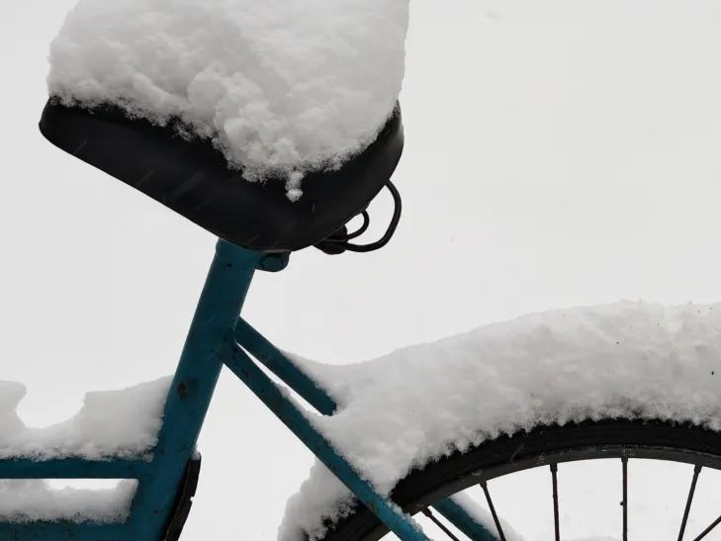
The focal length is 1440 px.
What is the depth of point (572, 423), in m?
1.146
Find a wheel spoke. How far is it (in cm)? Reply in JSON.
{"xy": [624, 532], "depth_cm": 124.9}
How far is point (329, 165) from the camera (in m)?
1.000
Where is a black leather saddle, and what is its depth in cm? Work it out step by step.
Location: (219, 183)
Edges: (39, 128), (366, 205)
Size in the image = √((366 - 39)² + (205 - 128)²) = 336 px
True size ≈ 23.2 cm
Distance = focal length × true size / size in the image = 1440 × 23.2 / 336 = 99.4 cm
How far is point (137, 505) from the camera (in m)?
1.201
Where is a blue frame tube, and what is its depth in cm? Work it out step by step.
Location: (284, 368)
Edges: (235, 324), (335, 412)
Size in the image = √((335 - 235)² + (412 - 324)²) = 133 px
True size ≈ 10.8 cm
Distance = focal length × true size / size in the image = 1440 × 10.8 / 133 = 116.9 cm
